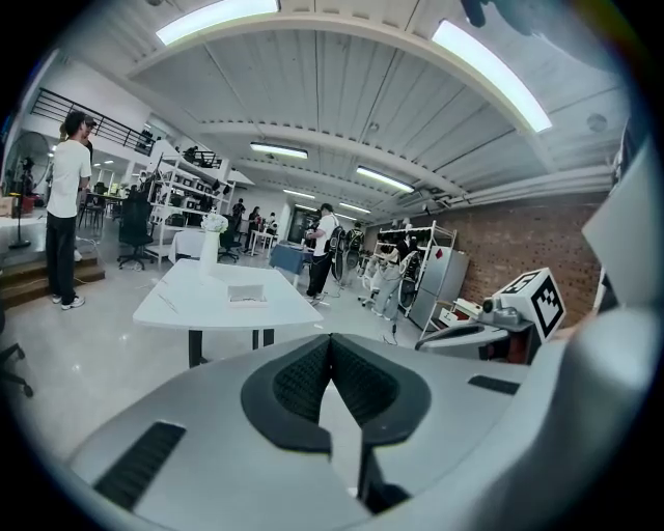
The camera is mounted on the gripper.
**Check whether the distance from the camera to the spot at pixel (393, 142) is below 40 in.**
No.

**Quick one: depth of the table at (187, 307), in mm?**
426 mm.

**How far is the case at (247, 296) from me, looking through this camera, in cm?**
64.3 cm.

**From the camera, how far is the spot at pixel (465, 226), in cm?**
255.1 cm.

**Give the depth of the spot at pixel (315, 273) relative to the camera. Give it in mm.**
2582 mm.

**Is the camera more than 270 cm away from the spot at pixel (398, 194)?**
Yes.

